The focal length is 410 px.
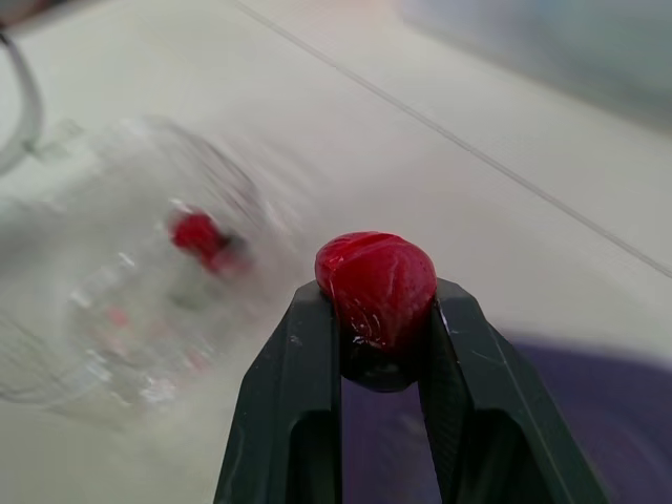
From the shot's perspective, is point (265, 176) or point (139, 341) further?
point (265, 176)

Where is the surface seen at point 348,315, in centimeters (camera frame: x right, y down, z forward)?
(0.2, 1.1, 7.5)

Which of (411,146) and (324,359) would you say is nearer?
(324,359)

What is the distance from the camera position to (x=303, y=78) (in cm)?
40.5

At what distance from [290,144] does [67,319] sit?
21.2 centimetres

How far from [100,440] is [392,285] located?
0.760 ft

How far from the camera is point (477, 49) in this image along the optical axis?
366mm

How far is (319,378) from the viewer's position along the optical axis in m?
0.061

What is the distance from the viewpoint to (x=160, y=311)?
10.68 inches

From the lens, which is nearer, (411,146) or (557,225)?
(557,225)

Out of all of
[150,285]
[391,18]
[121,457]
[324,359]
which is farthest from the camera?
[391,18]

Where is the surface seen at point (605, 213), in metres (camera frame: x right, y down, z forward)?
(0.166, -0.025, 0.251)

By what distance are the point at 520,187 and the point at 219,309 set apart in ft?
0.705

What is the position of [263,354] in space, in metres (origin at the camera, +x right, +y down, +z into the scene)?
(-0.012, 0.016, 0.067)

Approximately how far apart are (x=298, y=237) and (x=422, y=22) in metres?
0.269

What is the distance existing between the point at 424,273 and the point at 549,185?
237 millimetres

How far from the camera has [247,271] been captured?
10.87 inches

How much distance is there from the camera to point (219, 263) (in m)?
0.285

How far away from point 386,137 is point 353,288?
0.279 metres

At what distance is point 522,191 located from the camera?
27.4cm

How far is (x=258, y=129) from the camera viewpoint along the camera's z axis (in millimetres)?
367

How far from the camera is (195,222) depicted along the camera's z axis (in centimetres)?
28.2

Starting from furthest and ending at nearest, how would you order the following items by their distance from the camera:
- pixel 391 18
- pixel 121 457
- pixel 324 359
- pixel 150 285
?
pixel 391 18, pixel 150 285, pixel 121 457, pixel 324 359
